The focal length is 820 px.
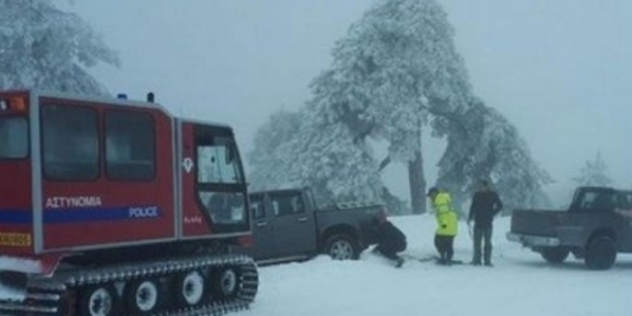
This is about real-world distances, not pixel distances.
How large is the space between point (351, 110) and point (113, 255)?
24834 mm

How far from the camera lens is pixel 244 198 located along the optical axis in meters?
13.8

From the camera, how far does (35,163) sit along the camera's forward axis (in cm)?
1038

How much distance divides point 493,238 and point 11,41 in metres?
16.9

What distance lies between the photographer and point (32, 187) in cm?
1037

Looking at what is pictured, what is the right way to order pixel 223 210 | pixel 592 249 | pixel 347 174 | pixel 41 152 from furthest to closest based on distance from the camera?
pixel 347 174 → pixel 592 249 → pixel 223 210 → pixel 41 152

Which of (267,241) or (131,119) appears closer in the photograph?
(131,119)

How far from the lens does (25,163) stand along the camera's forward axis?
1044cm

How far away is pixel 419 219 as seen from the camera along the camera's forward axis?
95.3ft

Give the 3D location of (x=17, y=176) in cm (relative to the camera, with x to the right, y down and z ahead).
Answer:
(-366, 23, 1050)

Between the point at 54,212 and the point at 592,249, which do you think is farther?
the point at 592,249

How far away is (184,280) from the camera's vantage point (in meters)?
12.3

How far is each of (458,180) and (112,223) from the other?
28.7 m

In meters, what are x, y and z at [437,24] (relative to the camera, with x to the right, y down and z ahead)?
(5.62, -6.17, 37.90)

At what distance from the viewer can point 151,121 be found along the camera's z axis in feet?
39.4

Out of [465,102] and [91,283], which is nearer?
[91,283]

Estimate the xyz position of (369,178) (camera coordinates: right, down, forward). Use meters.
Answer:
(2.25, 0.87, 34.37)

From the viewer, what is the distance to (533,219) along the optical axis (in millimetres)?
19079

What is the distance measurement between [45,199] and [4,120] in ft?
3.72

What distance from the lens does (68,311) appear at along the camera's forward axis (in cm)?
1039

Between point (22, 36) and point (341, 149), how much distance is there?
12869mm

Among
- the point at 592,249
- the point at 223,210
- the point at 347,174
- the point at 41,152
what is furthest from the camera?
the point at 347,174

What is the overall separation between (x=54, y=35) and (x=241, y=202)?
1724 cm
